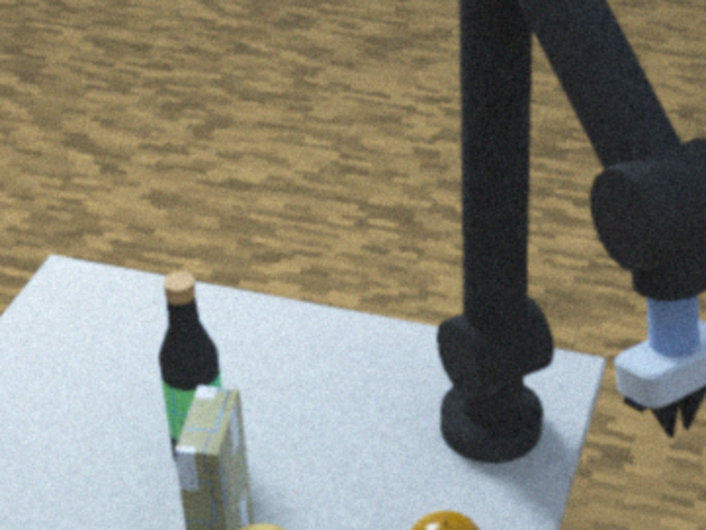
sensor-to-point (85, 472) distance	1.55 meters
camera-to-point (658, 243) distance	1.10 meters
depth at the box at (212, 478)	1.31 meters
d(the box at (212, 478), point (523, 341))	0.36 meters
